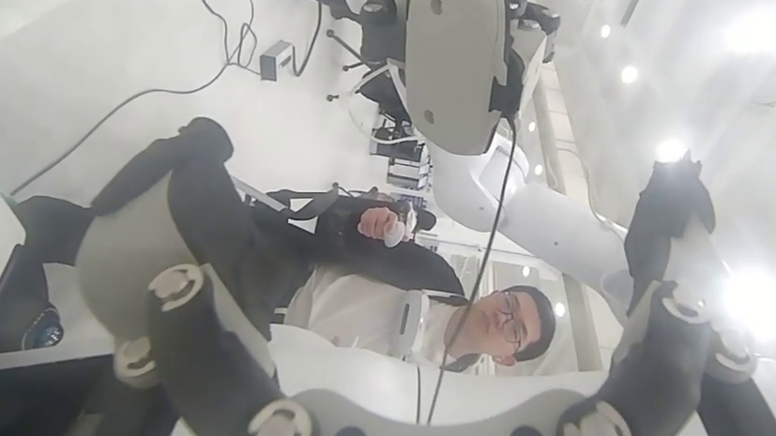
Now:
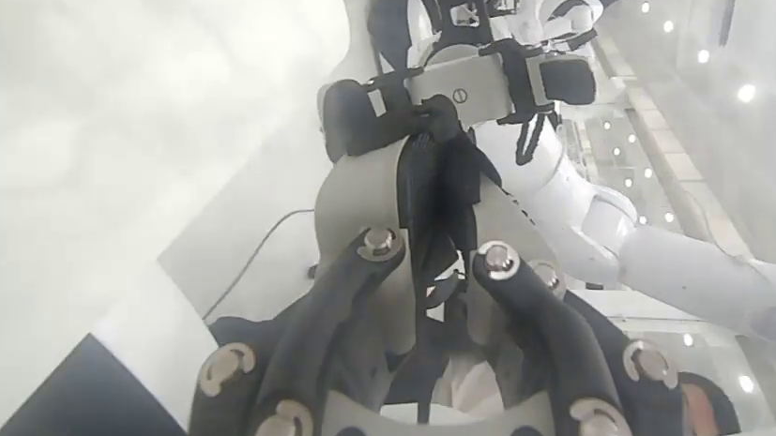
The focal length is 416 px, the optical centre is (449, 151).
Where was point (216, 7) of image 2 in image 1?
out of view
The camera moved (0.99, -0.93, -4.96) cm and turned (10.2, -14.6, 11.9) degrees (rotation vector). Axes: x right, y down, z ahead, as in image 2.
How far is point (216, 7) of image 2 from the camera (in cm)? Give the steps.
Match in image 1: out of view, so can't triangulate
Estimated depth ~ 34.2 cm
